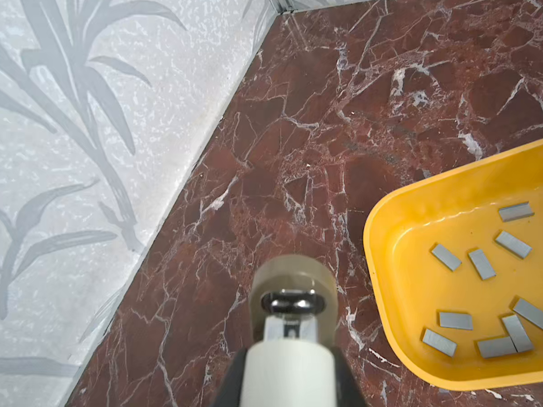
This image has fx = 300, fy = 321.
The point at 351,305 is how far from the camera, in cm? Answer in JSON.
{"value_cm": 34.2}
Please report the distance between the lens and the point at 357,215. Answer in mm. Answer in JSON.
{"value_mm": 383}
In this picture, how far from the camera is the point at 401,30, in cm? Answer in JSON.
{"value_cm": 47.8}
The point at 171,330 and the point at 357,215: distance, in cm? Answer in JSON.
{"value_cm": 30.5}
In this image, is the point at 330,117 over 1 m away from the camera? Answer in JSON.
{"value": false}
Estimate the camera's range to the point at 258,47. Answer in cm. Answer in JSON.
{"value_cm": 66.1}
